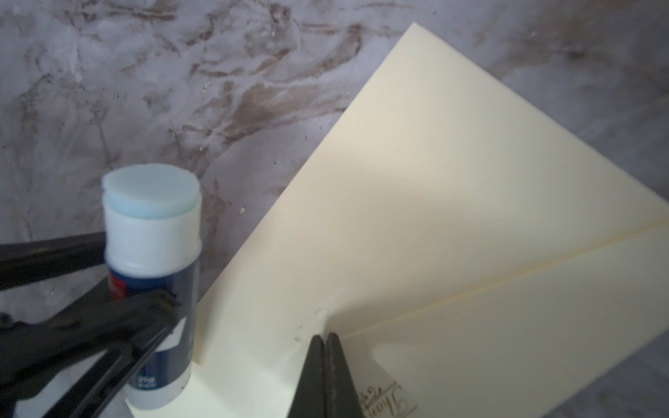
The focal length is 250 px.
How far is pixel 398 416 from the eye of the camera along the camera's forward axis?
92mm

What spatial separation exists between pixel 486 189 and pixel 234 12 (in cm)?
12.6

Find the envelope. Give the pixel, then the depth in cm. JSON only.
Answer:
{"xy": [436, 178], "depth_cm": 8.7}

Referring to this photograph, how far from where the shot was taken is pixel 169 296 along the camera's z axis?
74 mm

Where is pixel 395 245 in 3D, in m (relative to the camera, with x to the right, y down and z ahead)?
(0.022, 0.012, 0.091)

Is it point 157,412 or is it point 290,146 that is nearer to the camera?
point 290,146

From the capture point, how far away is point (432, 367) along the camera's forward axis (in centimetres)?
8.8

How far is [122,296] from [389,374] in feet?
0.30

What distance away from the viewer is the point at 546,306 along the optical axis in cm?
7.9

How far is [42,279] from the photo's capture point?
74mm

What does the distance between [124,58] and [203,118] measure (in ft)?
0.22

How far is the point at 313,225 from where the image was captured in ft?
0.33

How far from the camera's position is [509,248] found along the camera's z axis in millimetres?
82

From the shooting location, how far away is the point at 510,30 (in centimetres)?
8.1

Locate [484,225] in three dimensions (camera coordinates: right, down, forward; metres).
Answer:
(0.048, 0.005, 0.084)

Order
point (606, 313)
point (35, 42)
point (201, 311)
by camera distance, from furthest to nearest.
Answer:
point (35, 42), point (201, 311), point (606, 313)

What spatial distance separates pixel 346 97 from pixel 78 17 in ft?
0.59

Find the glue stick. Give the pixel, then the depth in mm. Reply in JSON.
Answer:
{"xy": [151, 231], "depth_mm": 65}

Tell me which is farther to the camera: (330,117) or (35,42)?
(35,42)
